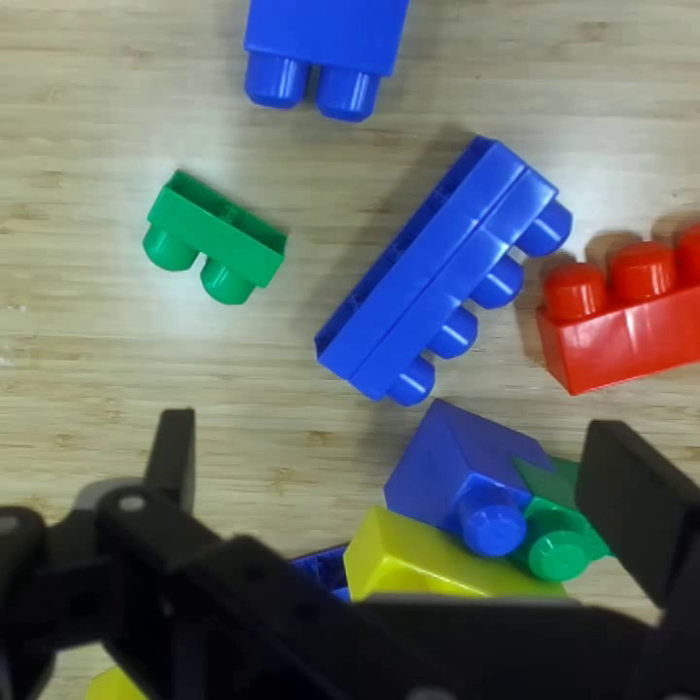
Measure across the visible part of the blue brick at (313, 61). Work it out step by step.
True size ~ 6.1 cm
Opposite edges: (248, 61), (395, 61)
Apparent size = 395 - 248 = 147 px
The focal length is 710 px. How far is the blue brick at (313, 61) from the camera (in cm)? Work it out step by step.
Depth = focal length * true size / apparent size = 710 * 6.1 / 147 = 29.5 cm
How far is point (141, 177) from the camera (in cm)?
34.4
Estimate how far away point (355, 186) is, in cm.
34.4
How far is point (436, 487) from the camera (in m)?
0.334
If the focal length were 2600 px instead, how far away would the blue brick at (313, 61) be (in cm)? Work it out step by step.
Depth = focal length * true size / apparent size = 2600 * 6.1 / 147 = 107.9 cm
